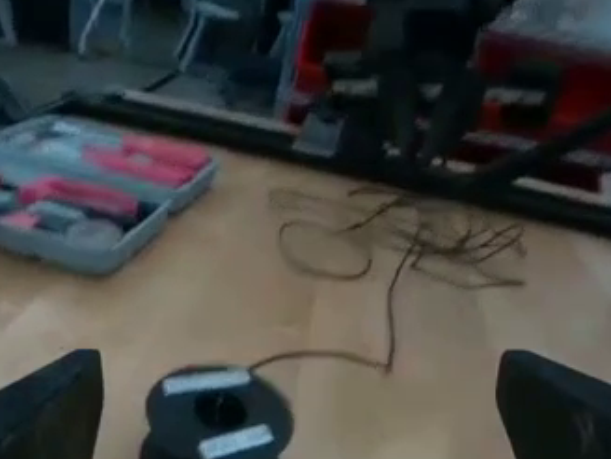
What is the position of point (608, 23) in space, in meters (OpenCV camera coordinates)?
(1.006, -0.686, 2.174)

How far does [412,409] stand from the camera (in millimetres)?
355

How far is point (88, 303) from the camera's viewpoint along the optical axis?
14.88 inches

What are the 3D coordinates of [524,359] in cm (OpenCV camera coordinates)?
(3.6, 2.2, 10.2)

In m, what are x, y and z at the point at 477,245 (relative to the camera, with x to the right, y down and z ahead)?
(0.169, 0.017, 0.618)

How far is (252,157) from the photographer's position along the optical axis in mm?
723

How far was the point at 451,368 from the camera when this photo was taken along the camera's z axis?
405 millimetres

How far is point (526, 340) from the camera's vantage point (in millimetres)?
462

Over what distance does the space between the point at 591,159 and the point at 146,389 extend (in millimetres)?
1769

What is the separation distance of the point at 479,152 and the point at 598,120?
4.004 feet

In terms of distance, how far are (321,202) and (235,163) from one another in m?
0.12

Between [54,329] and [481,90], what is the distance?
0.36 meters

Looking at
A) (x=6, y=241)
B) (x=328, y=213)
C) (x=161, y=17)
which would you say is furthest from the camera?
(x=161, y=17)

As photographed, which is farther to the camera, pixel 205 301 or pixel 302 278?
pixel 302 278

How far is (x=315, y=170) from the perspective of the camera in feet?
2.39

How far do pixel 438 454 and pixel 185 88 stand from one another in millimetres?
3467

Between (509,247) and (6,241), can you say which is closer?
(6,241)

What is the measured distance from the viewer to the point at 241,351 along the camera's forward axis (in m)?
0.37

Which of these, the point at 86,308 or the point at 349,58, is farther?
the point at 349,58

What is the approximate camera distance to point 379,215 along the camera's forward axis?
639 mm

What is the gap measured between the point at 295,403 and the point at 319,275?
0.16 metres

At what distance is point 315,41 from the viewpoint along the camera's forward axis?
1.94 metres

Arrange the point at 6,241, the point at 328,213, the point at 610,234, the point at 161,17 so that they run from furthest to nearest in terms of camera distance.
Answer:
the point at 161,17 > the point at 610,234 > the point at 328,213 > the point at 6,241
